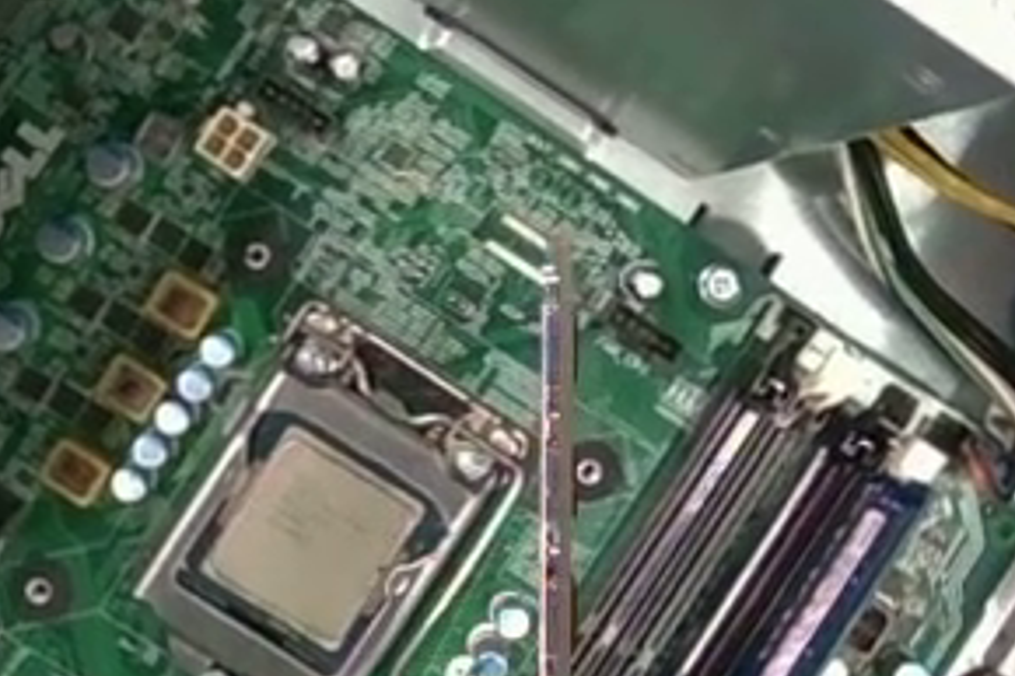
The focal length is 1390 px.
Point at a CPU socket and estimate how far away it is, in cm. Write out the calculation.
Position in the image: (358, 485)
Opposite edges: (219, 460), (433, 594)
Apparent size = √((433 - 219)² + (594 - 460)²) = 252 px
Actual size ≈ 4.7 cm
Distance from the camera = focal length · actual size / apparent size = 1390 · 4.7 / 252 = 25.9 cm
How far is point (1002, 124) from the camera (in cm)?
28.1
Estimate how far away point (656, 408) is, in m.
0.268
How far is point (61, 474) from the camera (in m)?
0.255
